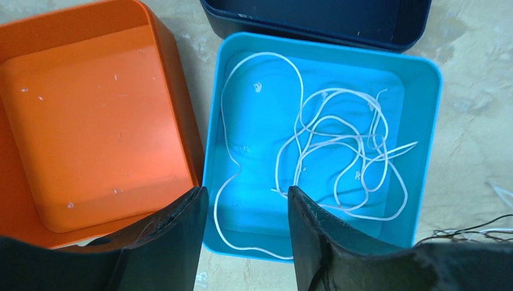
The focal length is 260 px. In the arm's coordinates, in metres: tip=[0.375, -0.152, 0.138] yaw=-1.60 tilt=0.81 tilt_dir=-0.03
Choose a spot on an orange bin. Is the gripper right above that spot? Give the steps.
Orange bin: pixel (102, 150)
Going straight down, the gripper lands at: (251, 169)
Gap right in the image ≈ -0.154 m
Gap up in the image ≈ 0.019 m
Image right, in the arm's axes = (cos(yaw), sin(yaw)) = (cos(-1.60), sin(-1.60)) = (-0.029, -1.000)
Image up, in the arm's axes = (-sin(yaw), cos(yaw)) = (1.000, -0.029)
Move = gap right · image right + gap up · image up = -0.154 · (-0.029, -1.000) + 0.019 · (1.000, -0.029) = (0.023, 0.153) m
New position = tip + move = (0.375, -0.152) + (0.023, 0.153) = (0.398, 0.001) m
Length of the move = √(0.023² + 0.153²) = 0.155 m
Lined up (within 0.02 m)? 0.155 ≥ 0.02, so no
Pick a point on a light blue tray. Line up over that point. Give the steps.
Light blue tray: pixel (334, 66)
Going straight down, the gripper lands at: (251, 169)
Gap right in the image ≈ 0.082 m
Gap up in the image ≈ 0.104 m
Image right, in the arm's axes = (cos(yaw), sin(yaw)) = (cos(-1.60), sin(-1.60)) = (-0.029, -1.000)
Image up, in the arm's axes = (-sin(yaw), cos(yaw)) = (1.000, -0.029)
Move = gap right · image right + gap up · image up = 0.082 · (-0.029, -1.000) + 0.104 · (1.000, -0.029) = (0.102, -0.085) m
New position = tip + move = (0.375, -0.152) + (0.102, -0.085) = (0.477, -0.237) m
Length of the move = √(0.102² + (-0.085)²) = 0.133 m
Lined up already (within 0.02 m)? 0.133 ≥ 0.02, so no
